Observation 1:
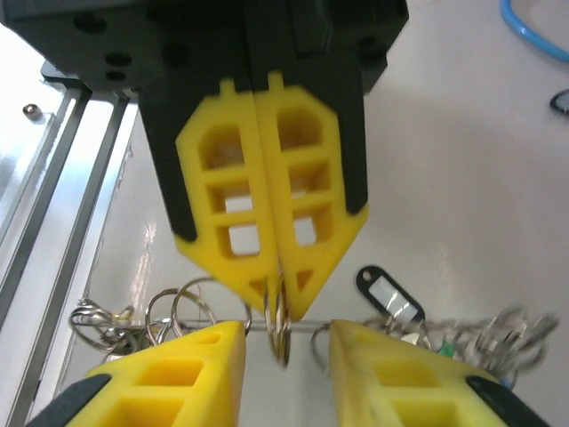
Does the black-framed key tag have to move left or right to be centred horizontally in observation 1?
left
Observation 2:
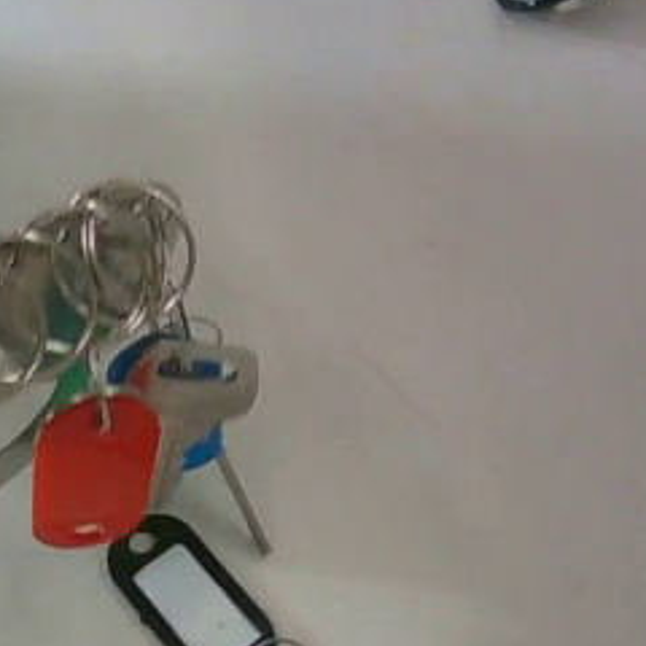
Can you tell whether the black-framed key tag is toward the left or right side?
left
